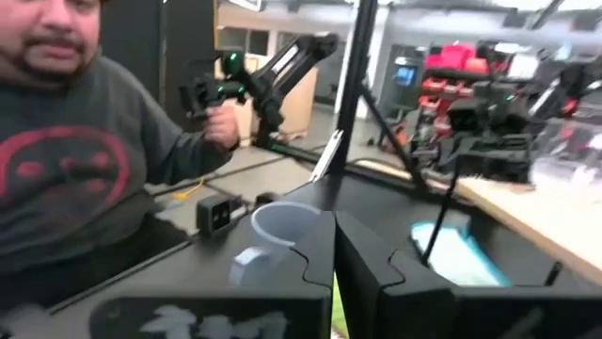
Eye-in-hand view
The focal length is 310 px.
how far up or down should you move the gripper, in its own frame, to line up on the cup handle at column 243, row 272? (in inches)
down: 4.8

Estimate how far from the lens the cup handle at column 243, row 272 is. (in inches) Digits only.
10.5

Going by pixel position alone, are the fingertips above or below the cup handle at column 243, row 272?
above

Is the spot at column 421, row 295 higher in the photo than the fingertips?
no

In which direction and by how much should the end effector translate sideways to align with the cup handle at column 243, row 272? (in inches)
left: 2.4

